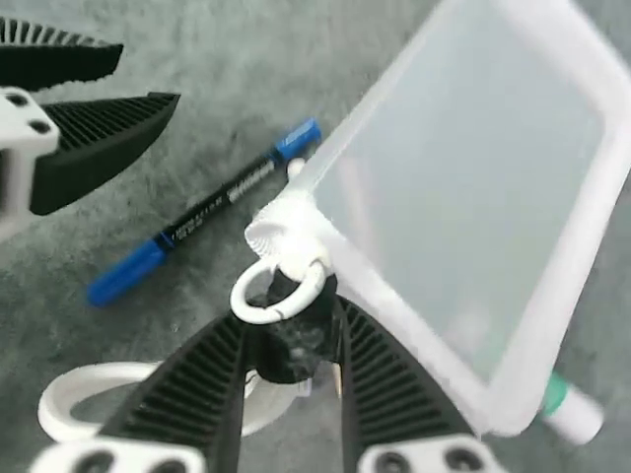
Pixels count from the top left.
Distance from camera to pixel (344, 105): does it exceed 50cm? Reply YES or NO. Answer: NO.
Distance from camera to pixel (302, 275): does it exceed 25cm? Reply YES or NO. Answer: NO.
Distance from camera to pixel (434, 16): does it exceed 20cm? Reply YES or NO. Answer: YES.
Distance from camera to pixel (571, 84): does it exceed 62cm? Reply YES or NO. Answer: NO.
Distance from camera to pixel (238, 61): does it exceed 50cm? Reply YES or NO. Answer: NO.
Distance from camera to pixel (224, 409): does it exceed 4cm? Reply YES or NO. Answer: YES.
